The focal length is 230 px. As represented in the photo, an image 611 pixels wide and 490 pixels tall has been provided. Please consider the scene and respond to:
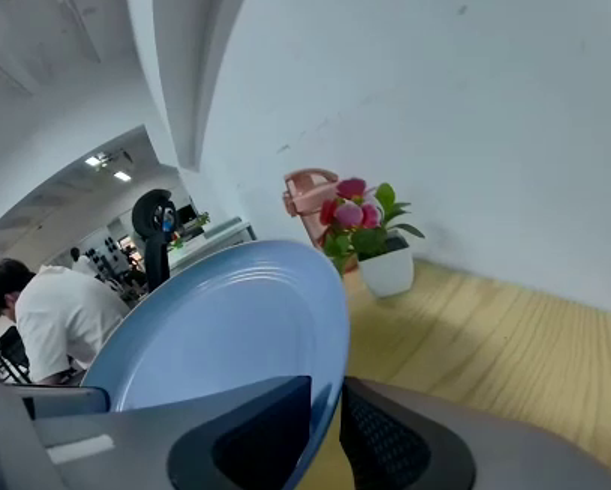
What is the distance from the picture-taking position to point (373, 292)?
273mm

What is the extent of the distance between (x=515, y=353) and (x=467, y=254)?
13.9 cm

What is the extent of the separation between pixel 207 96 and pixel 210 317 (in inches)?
41.28

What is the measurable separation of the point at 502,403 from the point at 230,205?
1.686m

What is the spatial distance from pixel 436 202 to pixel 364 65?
0.656ft

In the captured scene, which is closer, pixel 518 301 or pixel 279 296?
pixel 279 296

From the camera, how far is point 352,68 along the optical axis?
26.4cm

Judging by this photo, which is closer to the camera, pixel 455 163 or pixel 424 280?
pixel 455 163

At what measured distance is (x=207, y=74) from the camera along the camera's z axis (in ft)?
2.423

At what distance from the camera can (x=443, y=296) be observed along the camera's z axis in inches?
9.20

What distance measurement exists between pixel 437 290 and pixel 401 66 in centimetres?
26.8

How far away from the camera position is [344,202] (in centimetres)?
24.5

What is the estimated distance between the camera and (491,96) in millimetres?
147

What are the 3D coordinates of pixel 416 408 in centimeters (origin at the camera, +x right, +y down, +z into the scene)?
(4.0, 5.9, 6.4)

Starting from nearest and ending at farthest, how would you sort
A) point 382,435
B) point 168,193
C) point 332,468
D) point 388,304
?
point 382,435
point 332,468
point 388,304
point 168,193

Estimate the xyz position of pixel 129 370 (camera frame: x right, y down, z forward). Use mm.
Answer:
(-163, 109, 161)

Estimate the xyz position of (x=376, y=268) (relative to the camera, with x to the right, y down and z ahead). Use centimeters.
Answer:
(8.2, 2.7, 25.4)

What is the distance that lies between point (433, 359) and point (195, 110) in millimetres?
1539

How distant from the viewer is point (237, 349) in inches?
5.72

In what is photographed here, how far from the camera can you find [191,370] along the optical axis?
150mm

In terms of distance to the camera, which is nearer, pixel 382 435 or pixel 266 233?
pixel 382 435

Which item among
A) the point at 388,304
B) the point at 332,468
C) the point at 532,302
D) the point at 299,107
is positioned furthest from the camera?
the point at 299,107

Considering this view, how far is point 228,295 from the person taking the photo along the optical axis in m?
0.175
